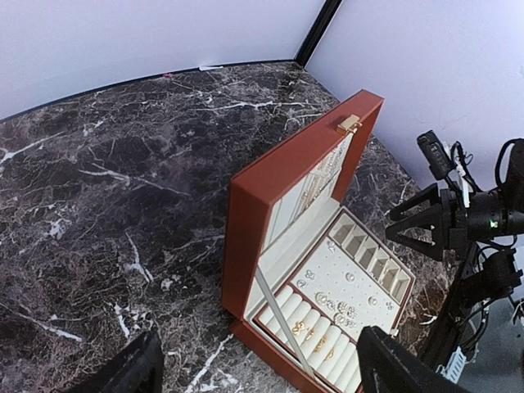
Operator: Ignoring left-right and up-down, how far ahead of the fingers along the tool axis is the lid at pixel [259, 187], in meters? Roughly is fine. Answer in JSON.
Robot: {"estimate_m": 0.08}
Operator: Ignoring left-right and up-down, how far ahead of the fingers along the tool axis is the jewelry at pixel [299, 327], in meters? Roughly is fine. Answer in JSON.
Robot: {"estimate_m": 0.13}
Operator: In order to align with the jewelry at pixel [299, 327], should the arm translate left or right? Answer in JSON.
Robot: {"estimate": "right"}
